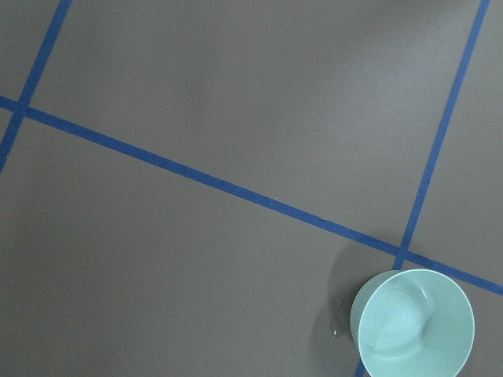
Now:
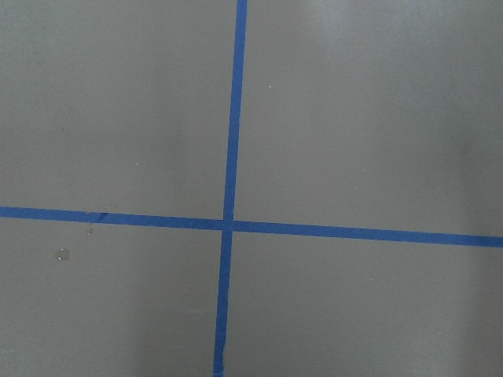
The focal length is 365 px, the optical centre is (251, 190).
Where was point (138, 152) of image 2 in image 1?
out of view
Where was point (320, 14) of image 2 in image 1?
out of view
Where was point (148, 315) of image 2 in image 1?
out of view
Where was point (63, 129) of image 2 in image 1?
out of view
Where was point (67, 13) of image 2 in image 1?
out of view
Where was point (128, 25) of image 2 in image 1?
out of view
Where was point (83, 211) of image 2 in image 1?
out of view
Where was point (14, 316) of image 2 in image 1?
out of view
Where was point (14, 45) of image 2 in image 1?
out of view
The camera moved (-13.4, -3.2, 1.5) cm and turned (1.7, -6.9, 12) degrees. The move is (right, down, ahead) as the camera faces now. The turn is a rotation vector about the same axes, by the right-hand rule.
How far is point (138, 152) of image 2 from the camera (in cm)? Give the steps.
Match in image 1: out of view, so can't triangulate
Depth ~ 34.8 cm
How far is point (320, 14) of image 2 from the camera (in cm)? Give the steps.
Match in image 1: out of view, so can't triangulate
Depth ~ 35.7 cm
